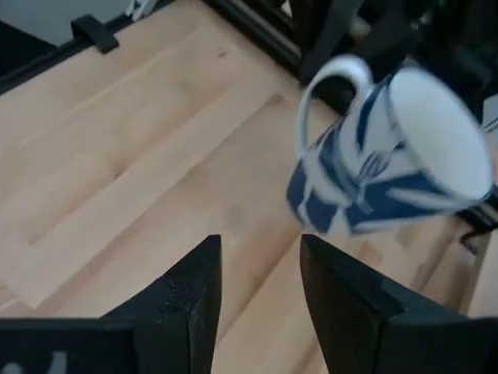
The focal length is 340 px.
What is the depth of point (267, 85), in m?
0.455
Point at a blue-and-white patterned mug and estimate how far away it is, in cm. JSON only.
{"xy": [395, 169], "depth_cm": 16.9}
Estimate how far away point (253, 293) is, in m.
0.337
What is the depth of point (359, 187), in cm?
19.1
